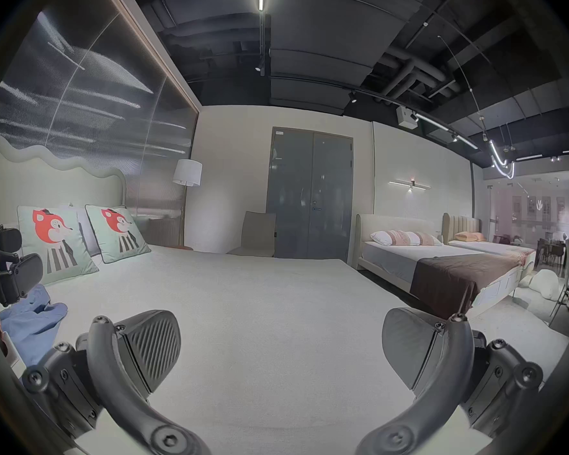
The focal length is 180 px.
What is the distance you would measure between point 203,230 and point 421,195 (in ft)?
13.859

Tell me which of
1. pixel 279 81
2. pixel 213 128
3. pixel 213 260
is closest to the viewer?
pixel 213 260

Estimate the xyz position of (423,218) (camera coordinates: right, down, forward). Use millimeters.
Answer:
(2886, -162, 3101)

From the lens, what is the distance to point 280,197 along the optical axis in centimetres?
290.3

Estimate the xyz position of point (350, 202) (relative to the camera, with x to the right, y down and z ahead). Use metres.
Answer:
(1.132, -0.431, 3.003)

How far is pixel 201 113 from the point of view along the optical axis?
2677 millimetres

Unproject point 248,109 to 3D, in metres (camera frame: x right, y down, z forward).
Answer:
(-0.637, -2.072, 2.748)

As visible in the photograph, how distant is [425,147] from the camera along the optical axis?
3040mm

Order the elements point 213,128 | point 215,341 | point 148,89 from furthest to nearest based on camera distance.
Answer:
point 213,128 → point 148,89 → point 215,341

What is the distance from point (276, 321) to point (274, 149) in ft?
9.228

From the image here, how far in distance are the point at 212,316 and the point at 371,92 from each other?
10.367 ft

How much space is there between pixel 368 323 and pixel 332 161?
9.473ft

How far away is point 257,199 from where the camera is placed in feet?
9.409

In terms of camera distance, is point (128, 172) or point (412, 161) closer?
point (128, 172)

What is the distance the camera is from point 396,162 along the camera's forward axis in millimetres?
2993

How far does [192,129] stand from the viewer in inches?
102.36

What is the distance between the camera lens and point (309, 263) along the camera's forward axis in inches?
48.67

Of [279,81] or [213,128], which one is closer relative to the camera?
[279,81]

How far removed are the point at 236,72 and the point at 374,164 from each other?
323.6cm

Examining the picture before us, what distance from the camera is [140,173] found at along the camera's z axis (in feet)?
5.052

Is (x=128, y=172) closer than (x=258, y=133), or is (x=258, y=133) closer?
(x=128, y=172)

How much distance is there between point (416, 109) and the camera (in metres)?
2.090

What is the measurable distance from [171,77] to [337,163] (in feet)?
9.621
